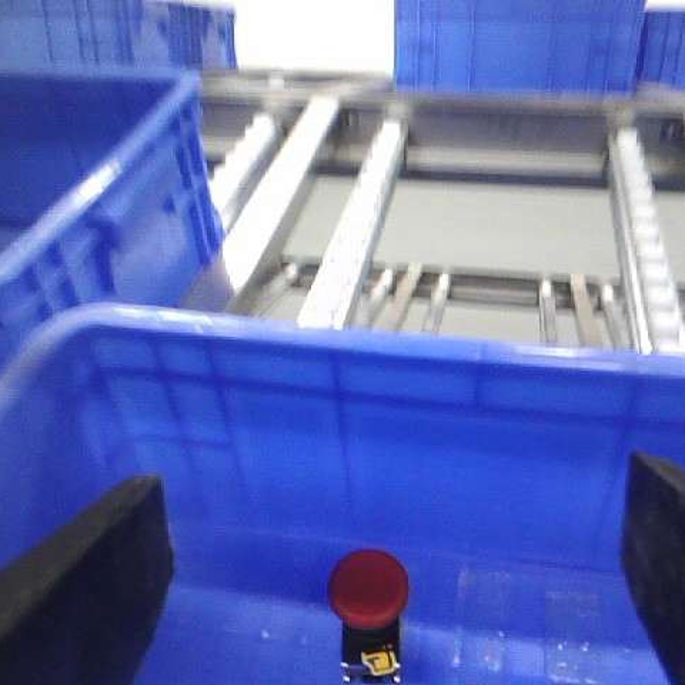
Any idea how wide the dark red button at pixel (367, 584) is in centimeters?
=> ~3.8 cm
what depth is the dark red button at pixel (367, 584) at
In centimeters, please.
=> ~33.5 cm
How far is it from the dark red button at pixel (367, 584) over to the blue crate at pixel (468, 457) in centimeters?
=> ~8.1 cm
